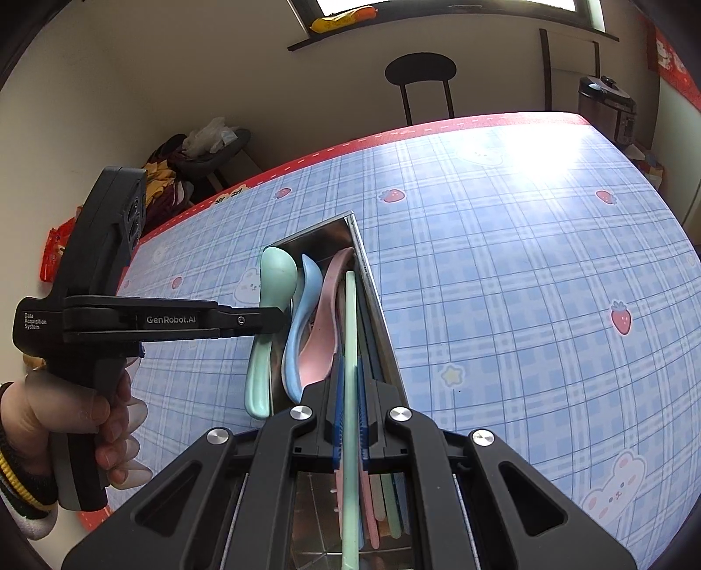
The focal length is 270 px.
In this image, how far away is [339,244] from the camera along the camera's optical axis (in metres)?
0.252

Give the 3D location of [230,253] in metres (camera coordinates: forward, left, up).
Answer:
(0.358, 0.170, 0.055)

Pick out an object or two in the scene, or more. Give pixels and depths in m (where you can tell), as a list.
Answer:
- pink spoon (326, 316): 0.212 m
- blue spoon (302, 307): 0.218 m
- pale green chopstick (350, 333)

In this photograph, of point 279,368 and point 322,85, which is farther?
point 322,85

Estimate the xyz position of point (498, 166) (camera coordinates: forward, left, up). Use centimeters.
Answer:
(26.9, -18.5, 15.5)

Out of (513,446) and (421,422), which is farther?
(513,446)

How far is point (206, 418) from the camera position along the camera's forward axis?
0.228 meters

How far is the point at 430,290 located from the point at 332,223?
0.353 ft

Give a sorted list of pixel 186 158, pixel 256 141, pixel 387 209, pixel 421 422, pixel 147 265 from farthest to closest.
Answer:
pixel 256 141 > pixel 186 158 > pixel 147 265 > pixel 387 209 > pixel 421 422

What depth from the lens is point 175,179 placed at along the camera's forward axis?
811mm

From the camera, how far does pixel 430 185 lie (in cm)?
28.9

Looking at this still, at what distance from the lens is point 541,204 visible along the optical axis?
0.221m

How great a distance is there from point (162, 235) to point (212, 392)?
1.564ft

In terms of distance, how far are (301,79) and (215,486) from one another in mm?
1191

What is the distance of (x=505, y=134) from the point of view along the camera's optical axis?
0.299m

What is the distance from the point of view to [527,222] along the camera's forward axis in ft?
0.716

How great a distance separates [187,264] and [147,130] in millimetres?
1107

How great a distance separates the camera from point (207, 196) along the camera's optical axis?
0.948 meters
